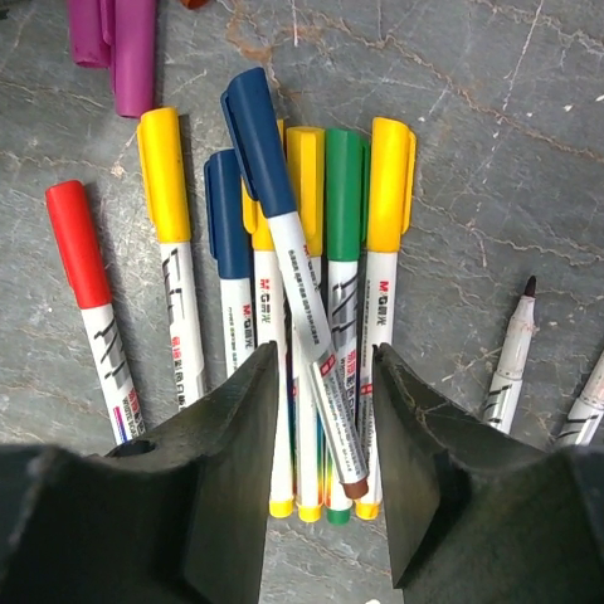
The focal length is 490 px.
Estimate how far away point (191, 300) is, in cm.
16.5
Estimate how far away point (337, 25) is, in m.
0.154
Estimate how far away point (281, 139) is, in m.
0.145
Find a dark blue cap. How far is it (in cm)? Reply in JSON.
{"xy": [228, 238], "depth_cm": 15.9}
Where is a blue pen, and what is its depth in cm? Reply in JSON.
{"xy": [248, 107], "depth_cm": 13.9}
